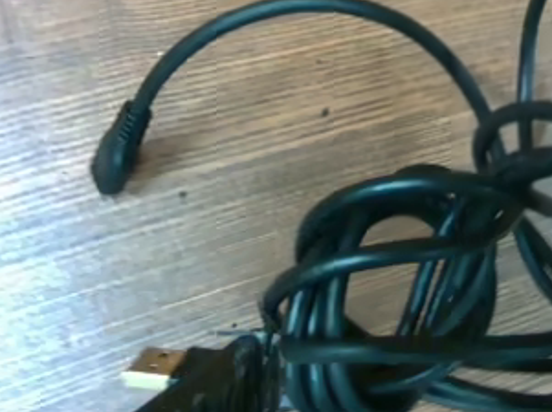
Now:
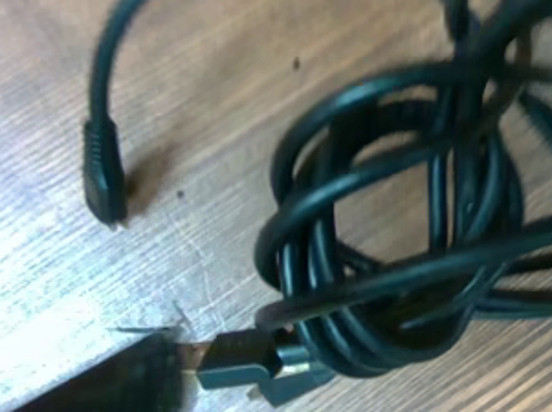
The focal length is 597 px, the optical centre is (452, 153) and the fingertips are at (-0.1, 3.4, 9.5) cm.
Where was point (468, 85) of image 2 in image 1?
[483, 203]
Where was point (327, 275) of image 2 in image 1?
[328, 331]
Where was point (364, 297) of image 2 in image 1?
[349, 359]
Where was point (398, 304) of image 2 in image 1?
[370, 370]
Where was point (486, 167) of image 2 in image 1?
[475, 273]
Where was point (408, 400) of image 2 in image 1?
out of view
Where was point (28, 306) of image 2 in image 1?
[0, 255]
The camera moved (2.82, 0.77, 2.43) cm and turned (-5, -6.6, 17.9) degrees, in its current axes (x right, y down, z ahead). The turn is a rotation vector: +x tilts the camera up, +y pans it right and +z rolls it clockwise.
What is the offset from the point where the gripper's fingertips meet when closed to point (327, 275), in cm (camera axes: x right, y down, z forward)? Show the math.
Same point in image 1: (328, 331)
Lens distortion: small
With the camera's turn undone = (328, 331) rotated by (5, 6.6, -17.9) degrees = (450, 292)
Shift in x = 450 - 327 = 123 px
Pixels from centre = 450 - 452 = -2 px
Depth = (focal length × move right - pixels from centre × move ahead) / shift = (597 × 2.82 - (-2) × 2.43) / 123 = (1683.54 - (-4.86)) / 123 = 1688.4 / 123 = 13.7 cm
Right of the camera = (x - centre x) × depth / focal length = (327 - 452) × 13.7 / 597 = -2.9 cm
Down from the camera = (y - centre y) × depth / focal length = (275 - 153) × 13.7 / 597 = 2.8 cm
From the fingertips = (right, down, depth) - fingertips = (-2.9, 2.8, 13.7) - (-0.1, 3.4, 9.5) = (-2.8, -0.6, 4.2) cm
Between the fingers? no
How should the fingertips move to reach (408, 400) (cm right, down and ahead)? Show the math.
Same point in image 1: out of view, so can't triangulate
Estimated depth ≈ 21.5 cm
Right of the camera = (x - centre x) × depth / focal length = (408 - 452) × 21.5 / 597 = -1.6 cm
Down from the camera = (y - centre y) × depth / focal length = (400 - 153) × 21.5 / 597 = 8.9 cm
From the fingertips = (right, down, depth) - fingertips = (-1.6, 8.9, 21.5) - (-0.1, 3.4, 9.5) = (-1.5, 5.5, 12.0) cm
Between the fingers? no
